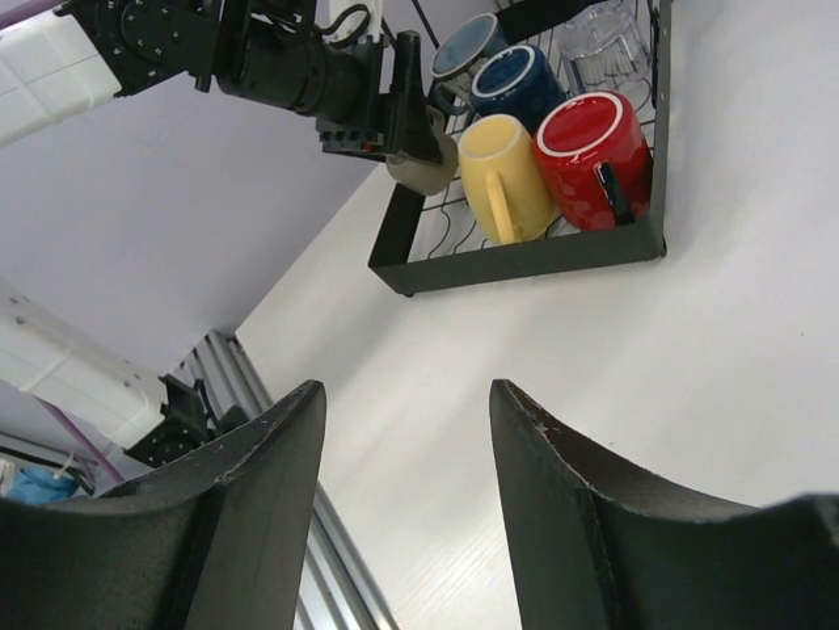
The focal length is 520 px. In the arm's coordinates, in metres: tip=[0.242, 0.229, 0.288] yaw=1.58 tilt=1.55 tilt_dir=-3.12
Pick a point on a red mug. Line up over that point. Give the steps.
Red mug: pixel (593, 131)
Where the gripper would land: (641, 574)
Error right in the picture: about 0.070 m, ignoring height (the point only appears left of the landing spot because of the viewpoint)
Error up in the picture: about 0.288 m
Picture right, in the arm's axes = (cos(yaw), sin(yaw)) = (cos(1.58), sin(1.58)) = (-0.009, 1.000)
Picture up, in the arm's axes = (-sin(yaw), cos(yaw)) = (-1.000, -0.009)
Move = error right * picture right + error up * picture up = 0.070 * (-0.009, 1.000) + 0.288 * (-1.000, -0.009) = (-0.289, 0.067) m
New position = tip + move = (0.242, 0.229) + (-0.289, 0.067) = (-0.047, 0.296) m
Length of the move = sqrt((-0.289)^2 + 0.067^2) = 0.297 m
Lined up already (within 0.02 m)? 0.297 >= 0.02, so no
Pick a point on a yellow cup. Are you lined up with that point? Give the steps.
Yellow cup: pixel (511, 202)
Where the gripper would land: (641, 574)
Error right in the picture: about -0.014 m
Error up in the picture: about 0.290 m
Picture right, in the arm's axes = (cos(yaw), sin(yaw)) = (cos(1.58), sin(1.58)) = (-0.009, 1.000)
Picture up, in the arm's axes = (-sin(yaw), cos(yaw)) = (-1.000, -0.009)
Move = error right * picture right + error up * picture up = -0.014 * (-0.009, 1.000) + 0.290 * (-1.000, -0.009) = (-0.290, -0.017) m
New position = tip + move = (0.242, 0.229) + (-0.290, -0.017) = (-0.048, 0.212) m
Length of the move = sqrt((-0.290)^2 + (-0.017)^2) = 0.290 m
Lined up (within 0.02 m)? 0.290 >= 0.02, so no
